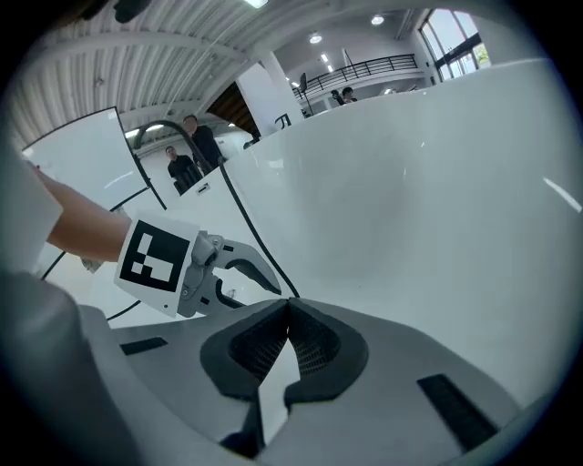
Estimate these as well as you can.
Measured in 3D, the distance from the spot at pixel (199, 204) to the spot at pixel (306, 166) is 485 millimetres.
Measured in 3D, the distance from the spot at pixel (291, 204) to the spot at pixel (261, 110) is 3577 millimetres.
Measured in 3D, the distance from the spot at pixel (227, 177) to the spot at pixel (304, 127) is 282 millimetres.
